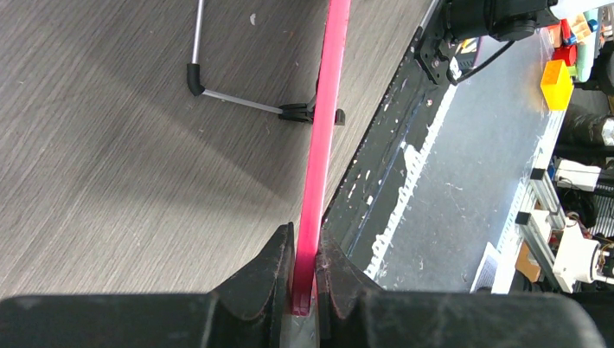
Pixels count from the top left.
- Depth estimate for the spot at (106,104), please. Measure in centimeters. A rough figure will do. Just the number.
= 28
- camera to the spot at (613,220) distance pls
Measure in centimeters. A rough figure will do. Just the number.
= 247
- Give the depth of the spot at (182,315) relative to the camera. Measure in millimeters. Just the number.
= 33
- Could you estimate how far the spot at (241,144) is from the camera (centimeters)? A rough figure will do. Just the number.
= 35
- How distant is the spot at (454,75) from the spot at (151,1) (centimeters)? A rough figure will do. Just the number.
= 45
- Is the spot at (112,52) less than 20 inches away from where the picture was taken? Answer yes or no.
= yes
